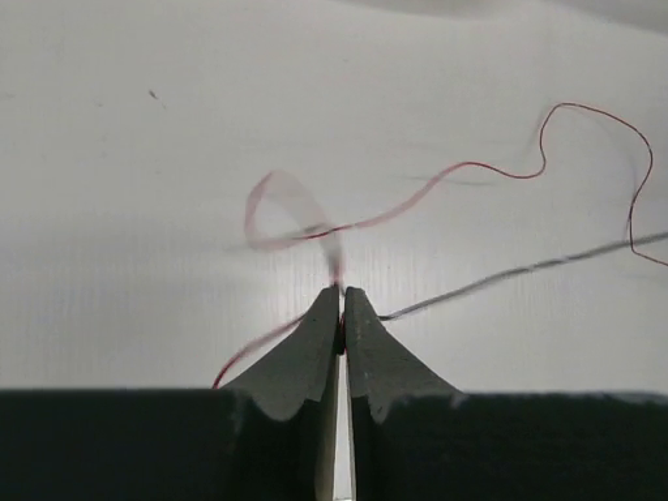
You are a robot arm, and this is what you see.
Q1. What's the camera's distance to pixel (656, 43) (meters)? Digits only.
A1. 0.428

Q2. What's the camera's distance to pixel (193, 278) (meters)? Digits only.
A2. 0.334

Q3. What's the camera's distance to pixel (33, 189) (meters)? Digits only.
A3. 0.316

Q4. What's the camera's distance to pixel (125, 61) (meters)? Digits only.
A4. 0.332

Q5. What's the camera's distance to pixel (307, 20) (meters)? Digits only.
A5. 0.362

Q6. What's the camera's distance to pixel (252, 30) (meters)? Digits only.
A6. 0.352

Q7. Give me the range from the camera to pixel (345, 89). [meters] Digits only.
A7. 0.364

